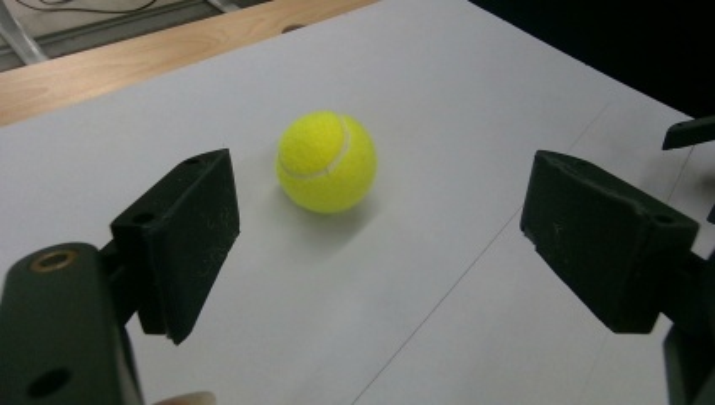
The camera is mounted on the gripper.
Q: Find the true width of the tennis ball at (326, 161). Give it in meters.
A: 0.060
